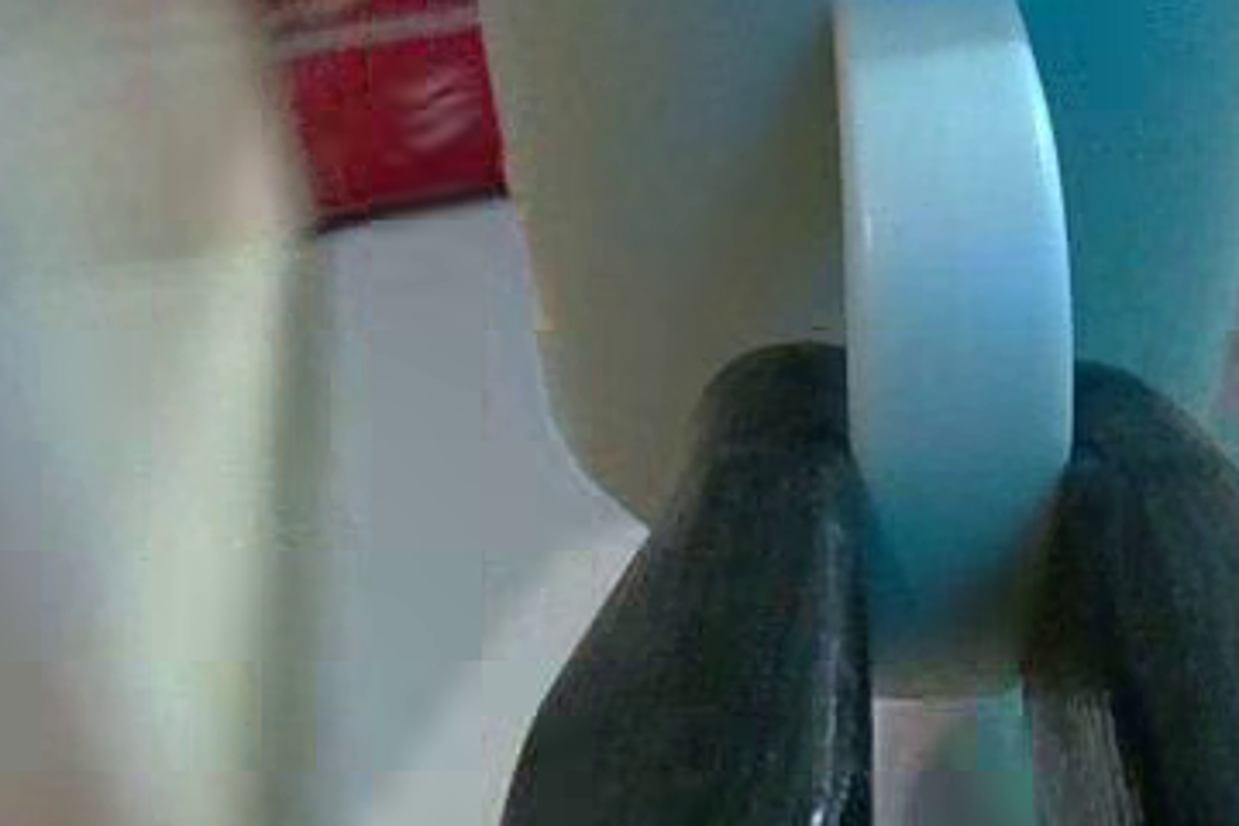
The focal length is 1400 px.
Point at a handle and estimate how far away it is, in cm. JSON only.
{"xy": [951, 328], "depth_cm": 7.9}
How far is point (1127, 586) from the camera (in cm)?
7.0
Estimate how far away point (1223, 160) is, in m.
0.119
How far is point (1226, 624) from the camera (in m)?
0.067
